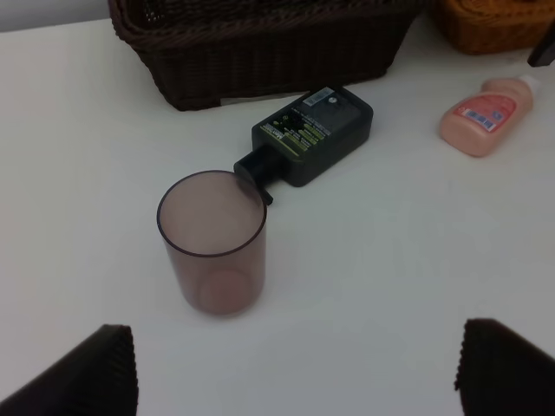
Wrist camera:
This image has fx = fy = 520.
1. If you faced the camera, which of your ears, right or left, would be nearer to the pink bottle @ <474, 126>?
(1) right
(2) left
2
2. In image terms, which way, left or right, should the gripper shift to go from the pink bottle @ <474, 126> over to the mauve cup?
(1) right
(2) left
2
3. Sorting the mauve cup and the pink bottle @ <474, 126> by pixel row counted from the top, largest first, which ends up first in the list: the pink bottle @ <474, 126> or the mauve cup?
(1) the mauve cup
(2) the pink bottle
1
